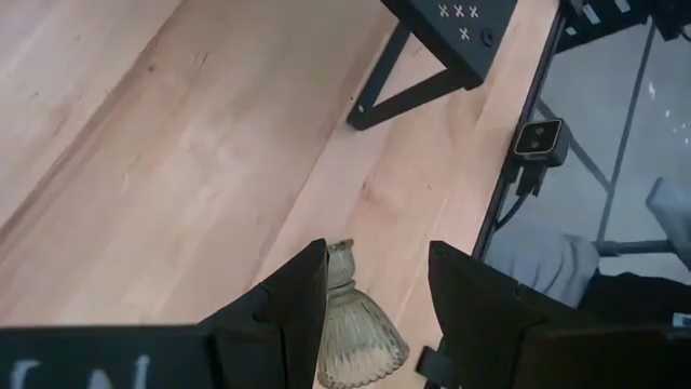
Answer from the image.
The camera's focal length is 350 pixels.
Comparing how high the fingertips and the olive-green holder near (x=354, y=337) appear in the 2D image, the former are higher.
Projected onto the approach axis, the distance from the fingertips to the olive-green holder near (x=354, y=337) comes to 10.1 cm.
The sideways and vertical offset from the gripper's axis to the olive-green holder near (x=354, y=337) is 0.6 cm to the left and 12.1 cm down.
